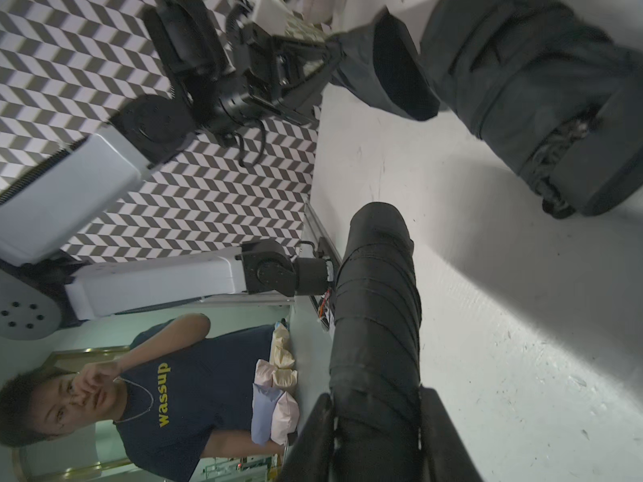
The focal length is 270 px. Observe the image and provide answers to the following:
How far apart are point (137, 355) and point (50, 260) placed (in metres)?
0.624

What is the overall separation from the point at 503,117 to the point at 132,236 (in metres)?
0.755

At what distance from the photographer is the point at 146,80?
0.548 metres

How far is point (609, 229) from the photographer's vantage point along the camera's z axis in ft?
0.351

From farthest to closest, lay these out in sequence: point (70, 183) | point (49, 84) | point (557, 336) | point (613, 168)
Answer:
point (49, 84) > point (70, 183) > point (557, 336) > point (613, 168)

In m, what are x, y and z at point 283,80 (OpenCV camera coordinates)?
(-0.040, -0.170, 0.322)

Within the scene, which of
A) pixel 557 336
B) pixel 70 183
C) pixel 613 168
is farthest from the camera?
pixel 70 183

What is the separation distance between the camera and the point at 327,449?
64 mm

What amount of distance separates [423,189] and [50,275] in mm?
424

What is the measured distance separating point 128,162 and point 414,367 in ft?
1.162

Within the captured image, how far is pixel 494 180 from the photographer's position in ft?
0.538

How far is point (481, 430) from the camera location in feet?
0.529

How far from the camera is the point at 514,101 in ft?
0.392

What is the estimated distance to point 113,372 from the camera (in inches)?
31.99

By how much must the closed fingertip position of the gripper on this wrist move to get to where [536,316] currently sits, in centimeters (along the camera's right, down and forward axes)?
(10.6, -1.4, 4.2)

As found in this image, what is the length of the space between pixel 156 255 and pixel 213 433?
513mm

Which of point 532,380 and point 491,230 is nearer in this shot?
point 532,380

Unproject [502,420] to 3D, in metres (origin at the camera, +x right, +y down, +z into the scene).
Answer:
(0.111, 0.103, 0.148)

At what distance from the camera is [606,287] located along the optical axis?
106 millimetres

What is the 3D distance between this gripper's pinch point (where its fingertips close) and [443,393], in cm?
14.4

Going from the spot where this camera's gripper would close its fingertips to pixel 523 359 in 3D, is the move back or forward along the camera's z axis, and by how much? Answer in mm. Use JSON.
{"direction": "forward", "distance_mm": 46}

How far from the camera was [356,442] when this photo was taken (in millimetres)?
66

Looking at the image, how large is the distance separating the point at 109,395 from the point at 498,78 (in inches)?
41.08

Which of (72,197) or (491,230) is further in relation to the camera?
(72,197)

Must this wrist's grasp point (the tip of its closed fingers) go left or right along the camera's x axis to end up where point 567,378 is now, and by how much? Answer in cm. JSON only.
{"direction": "right", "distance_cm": 11.0}

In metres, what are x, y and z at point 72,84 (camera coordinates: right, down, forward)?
(-0.419, -0.248, 0.535)

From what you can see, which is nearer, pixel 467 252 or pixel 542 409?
pixel 542 409
